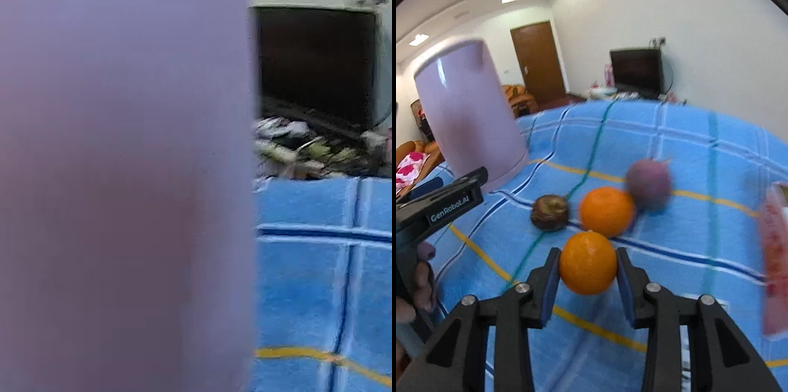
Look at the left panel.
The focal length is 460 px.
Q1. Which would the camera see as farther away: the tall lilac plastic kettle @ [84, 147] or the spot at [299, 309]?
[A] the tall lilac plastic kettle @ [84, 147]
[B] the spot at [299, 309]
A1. B

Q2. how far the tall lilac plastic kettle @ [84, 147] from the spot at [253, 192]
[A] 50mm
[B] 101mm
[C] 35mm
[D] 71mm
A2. D

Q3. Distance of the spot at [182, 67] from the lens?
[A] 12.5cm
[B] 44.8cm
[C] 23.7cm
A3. A

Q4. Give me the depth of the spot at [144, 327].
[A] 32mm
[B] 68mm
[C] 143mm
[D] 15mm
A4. C

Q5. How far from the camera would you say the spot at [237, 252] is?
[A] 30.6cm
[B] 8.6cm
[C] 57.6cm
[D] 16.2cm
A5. D

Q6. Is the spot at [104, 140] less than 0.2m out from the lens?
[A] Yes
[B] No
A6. A

